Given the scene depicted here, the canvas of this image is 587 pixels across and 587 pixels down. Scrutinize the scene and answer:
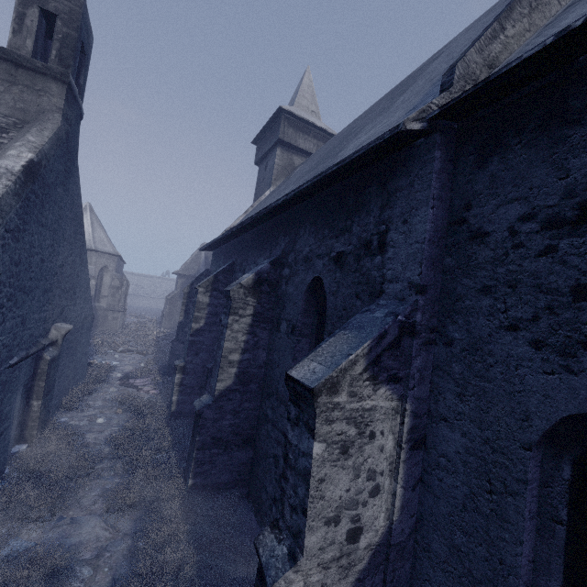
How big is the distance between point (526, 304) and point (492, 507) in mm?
1993

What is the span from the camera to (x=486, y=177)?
3348 millimetres

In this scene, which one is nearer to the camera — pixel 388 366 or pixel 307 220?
pixel 388 366

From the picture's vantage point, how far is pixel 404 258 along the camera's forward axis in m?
3.79

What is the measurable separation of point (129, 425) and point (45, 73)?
9.87 metres

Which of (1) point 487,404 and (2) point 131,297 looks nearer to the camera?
(1) point 487,404

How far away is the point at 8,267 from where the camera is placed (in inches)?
202

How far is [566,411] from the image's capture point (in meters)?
2.46

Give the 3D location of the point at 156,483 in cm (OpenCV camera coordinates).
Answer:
(-313, 434, 669)

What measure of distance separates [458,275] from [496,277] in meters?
0.43

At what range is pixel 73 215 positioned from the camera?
9.19 m

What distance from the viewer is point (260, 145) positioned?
735 inches

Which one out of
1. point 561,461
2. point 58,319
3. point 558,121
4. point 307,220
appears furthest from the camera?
point 58,319

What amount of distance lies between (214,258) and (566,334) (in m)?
14.2

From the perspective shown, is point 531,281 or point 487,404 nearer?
point 531,281

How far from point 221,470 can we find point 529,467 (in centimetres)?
621

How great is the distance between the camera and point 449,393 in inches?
133

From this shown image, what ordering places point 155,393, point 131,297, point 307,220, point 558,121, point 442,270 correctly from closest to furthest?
point 558,121, point 442,270, point 307,220, point 155,393, point 131,297

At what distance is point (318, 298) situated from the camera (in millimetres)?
6148

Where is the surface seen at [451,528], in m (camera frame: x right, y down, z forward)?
(1.70, 2.53, 3.15)

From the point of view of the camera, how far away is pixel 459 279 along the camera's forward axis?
347 centimetres

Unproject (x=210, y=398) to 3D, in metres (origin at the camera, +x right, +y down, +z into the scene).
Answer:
(-1.95, 2.46, 6.88)

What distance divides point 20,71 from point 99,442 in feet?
32.3
